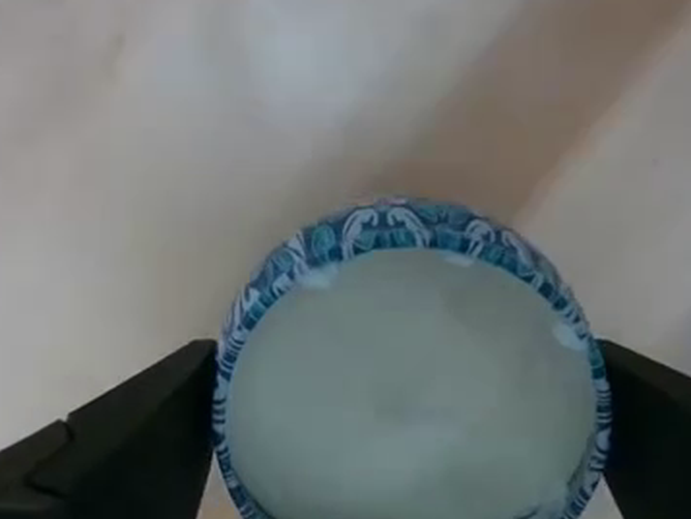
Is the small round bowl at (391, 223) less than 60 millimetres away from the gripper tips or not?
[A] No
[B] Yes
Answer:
B
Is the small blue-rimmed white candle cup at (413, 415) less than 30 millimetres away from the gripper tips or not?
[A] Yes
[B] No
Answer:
A
